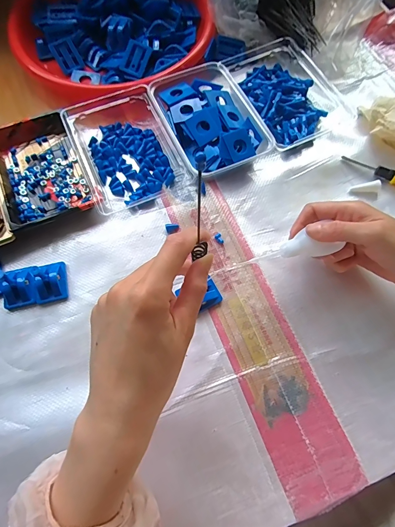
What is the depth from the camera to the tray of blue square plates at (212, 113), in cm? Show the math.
Opposite edges: (185, 70), (235, 168)
Actual size across the view ≈ 14.5 cm
Size in the image = √((235 − 185)² + (168 − 70)²) = 110 px
Focal length ≈ 310 px
Distance = focal length × actual size ÷ size in the image = 310 × 14.5 ÷ 110 = 40.9 cm
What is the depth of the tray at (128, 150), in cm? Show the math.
Opposite edges: (140, 87), (186, 202)
Actual size across the view ≈ 16.2 cm
Size in the image = √((186 − 140)² + (202 − 87)²) = 124 px
Distance = focal length × actual size ÷ size in the image = 310 × 16.2 ÷ 124 = 40.5 cm
